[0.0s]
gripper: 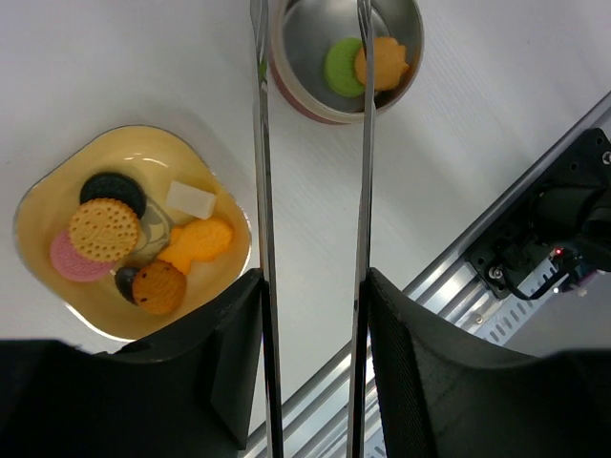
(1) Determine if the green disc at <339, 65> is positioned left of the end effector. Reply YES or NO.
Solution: NO
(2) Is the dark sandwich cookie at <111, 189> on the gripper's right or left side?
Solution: left
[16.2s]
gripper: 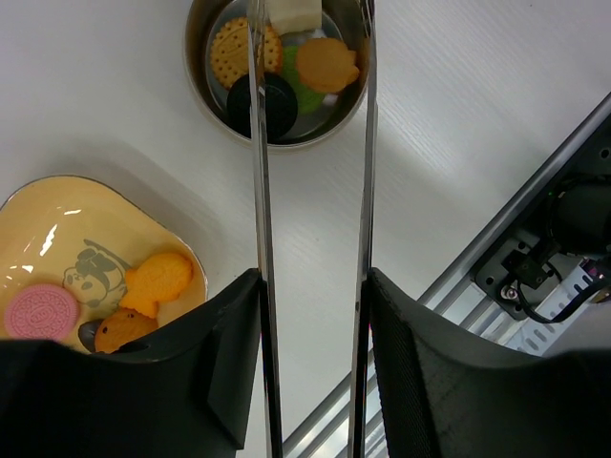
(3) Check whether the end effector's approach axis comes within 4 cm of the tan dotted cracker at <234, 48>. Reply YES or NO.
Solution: NO
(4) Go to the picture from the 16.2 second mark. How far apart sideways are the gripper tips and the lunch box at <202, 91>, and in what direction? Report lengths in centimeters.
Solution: left 6.8
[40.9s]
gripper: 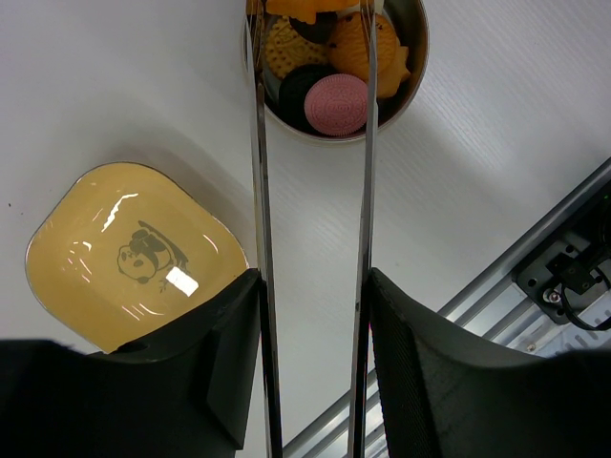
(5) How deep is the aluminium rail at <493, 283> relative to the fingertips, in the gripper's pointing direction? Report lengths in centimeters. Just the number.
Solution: 9.1
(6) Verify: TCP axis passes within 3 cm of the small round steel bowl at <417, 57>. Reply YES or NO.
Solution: NO
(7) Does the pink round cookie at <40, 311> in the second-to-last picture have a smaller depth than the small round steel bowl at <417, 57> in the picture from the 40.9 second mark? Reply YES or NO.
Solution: NO
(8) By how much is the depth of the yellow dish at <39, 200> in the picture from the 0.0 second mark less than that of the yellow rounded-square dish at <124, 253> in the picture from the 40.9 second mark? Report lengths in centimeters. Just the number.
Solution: 4.0
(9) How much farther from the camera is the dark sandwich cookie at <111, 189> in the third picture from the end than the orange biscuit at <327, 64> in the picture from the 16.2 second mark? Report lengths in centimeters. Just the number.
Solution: 4.0
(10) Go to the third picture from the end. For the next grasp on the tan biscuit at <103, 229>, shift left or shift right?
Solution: left
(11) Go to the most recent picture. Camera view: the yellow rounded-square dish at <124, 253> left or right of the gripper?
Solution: left
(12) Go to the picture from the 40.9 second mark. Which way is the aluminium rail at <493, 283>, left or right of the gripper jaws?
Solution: right
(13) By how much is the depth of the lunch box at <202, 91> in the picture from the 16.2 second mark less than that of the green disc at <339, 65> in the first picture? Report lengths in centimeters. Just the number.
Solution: 7.5
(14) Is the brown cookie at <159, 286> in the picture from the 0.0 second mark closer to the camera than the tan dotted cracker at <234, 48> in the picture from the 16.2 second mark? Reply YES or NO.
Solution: NO
